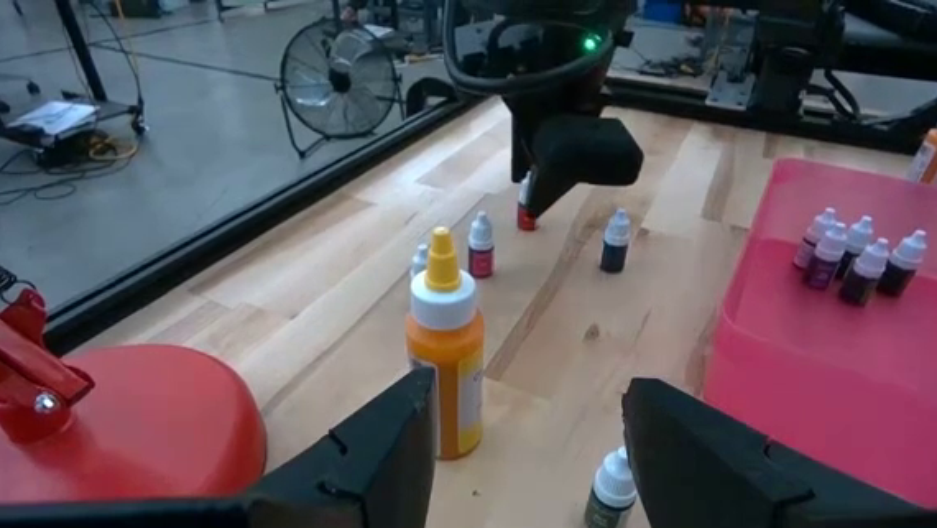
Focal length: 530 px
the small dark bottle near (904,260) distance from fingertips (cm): 38.6
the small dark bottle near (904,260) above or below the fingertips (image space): above
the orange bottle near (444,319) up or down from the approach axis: down
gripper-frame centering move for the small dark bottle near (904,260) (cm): right 28.1, down 4.4
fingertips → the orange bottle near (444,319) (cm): 11.5
